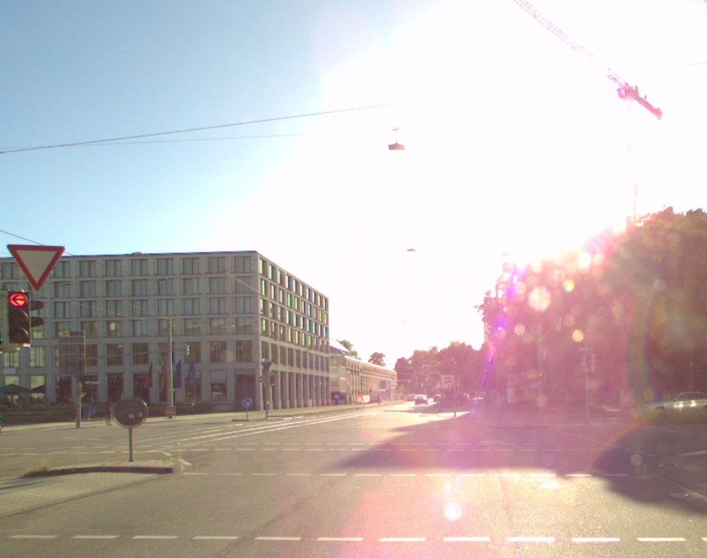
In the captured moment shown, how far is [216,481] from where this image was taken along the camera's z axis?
1079 cm

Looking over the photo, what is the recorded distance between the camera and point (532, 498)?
7.82m

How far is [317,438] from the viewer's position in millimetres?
20755

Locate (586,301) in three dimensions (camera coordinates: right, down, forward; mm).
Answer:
(18827, 1478, 44123)

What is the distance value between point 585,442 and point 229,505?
12.4 meters

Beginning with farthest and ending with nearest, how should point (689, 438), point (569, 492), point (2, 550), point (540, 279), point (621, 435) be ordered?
point (540, 279) > point (621, 435) > point (689, 438) > point (569, 492) > point (2, 550)

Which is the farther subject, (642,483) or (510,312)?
(510,312)

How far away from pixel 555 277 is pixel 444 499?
129 ft

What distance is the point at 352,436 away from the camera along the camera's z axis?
21658mm

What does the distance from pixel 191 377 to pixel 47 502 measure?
74.8m

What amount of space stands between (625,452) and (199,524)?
11038 mm

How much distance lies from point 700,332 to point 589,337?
335 inches

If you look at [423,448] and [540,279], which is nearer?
[423,448]

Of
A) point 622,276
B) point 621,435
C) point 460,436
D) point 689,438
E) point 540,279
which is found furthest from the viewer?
point 540,279

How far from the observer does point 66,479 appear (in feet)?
37.0

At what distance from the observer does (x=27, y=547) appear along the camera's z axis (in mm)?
6505

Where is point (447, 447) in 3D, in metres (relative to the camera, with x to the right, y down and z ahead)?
(2.74, 4.84, 16.19)

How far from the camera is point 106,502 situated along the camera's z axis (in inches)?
356

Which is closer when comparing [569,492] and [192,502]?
[569,492]

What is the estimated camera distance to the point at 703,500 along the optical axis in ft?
23.3

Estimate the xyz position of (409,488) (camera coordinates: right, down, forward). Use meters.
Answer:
(0.92, 3.45, 9.23)

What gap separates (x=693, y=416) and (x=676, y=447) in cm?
914

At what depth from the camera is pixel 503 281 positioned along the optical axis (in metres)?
50.4
